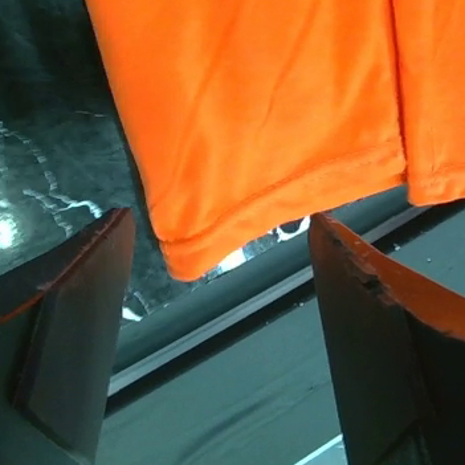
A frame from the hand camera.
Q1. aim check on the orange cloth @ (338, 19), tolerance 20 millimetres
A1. Nope

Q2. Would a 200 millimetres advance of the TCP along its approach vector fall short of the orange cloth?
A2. Nope

